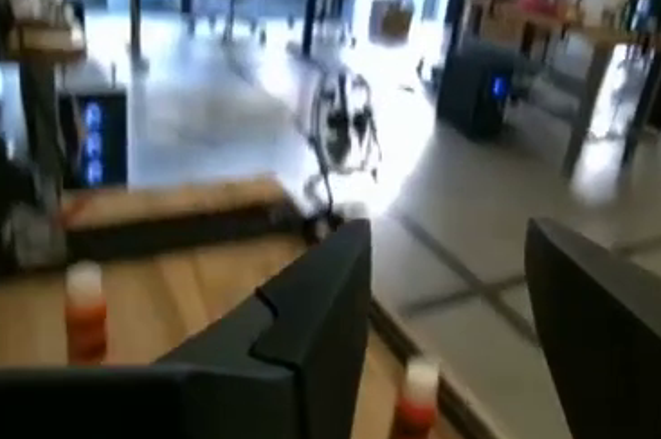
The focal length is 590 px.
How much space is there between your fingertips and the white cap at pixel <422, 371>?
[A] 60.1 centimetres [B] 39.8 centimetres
[B]
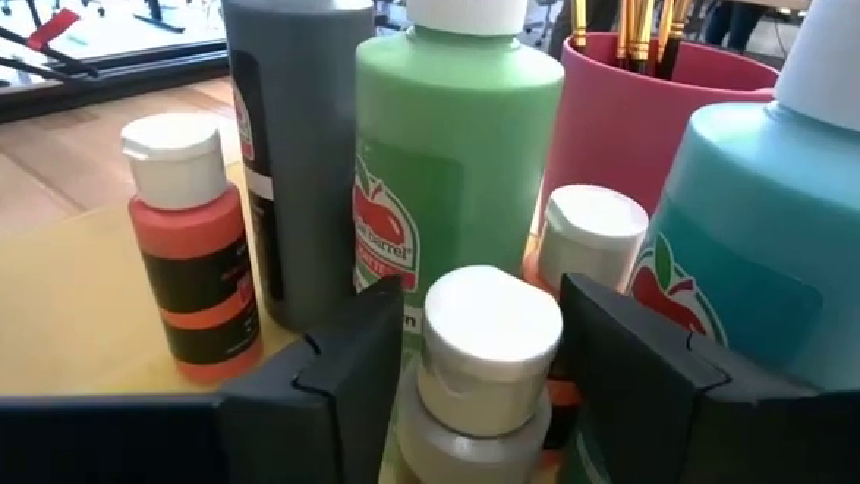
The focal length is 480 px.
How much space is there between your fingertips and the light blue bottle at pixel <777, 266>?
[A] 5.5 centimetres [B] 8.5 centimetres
[A]
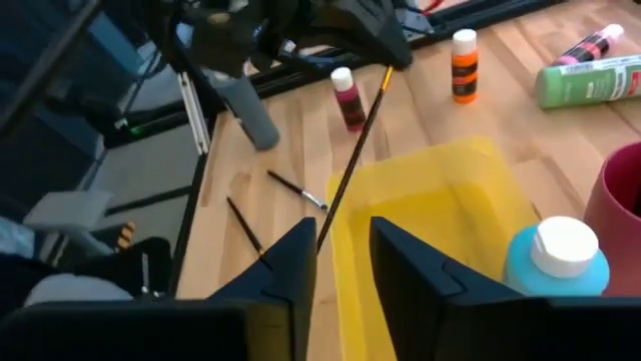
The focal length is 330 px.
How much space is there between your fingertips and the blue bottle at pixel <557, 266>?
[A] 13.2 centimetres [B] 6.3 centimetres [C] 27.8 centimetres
[A]
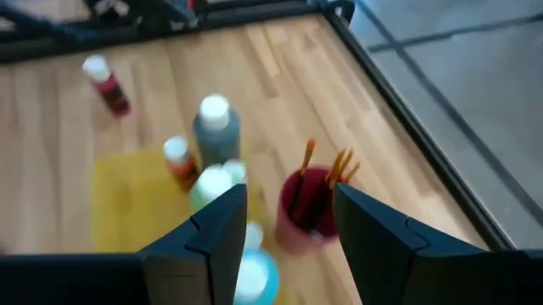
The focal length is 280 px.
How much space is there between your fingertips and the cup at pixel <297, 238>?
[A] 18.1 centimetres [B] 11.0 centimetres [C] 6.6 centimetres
[A]
